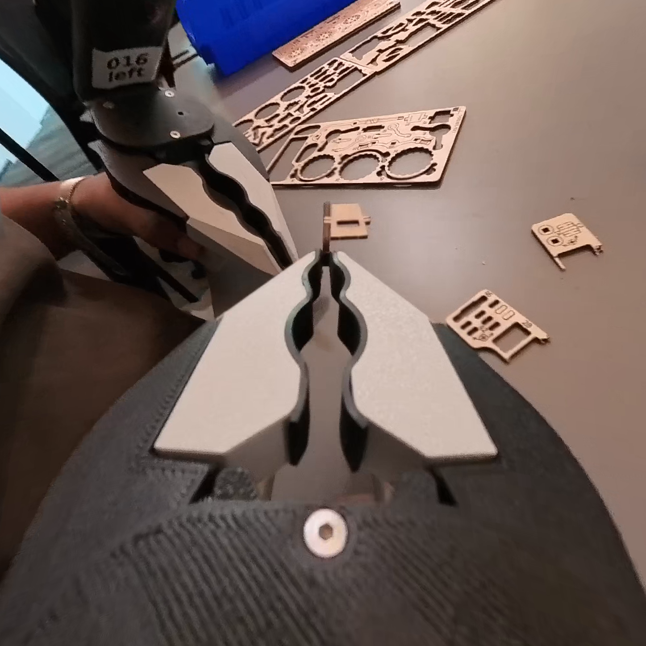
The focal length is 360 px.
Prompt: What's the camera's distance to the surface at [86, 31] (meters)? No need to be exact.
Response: 0.17

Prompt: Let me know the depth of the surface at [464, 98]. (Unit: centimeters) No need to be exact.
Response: 28

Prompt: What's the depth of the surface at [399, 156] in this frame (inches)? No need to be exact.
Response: 11

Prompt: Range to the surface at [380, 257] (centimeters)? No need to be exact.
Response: 23

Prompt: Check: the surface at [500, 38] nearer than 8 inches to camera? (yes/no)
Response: No.

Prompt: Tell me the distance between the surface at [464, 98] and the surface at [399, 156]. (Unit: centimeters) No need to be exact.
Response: 8

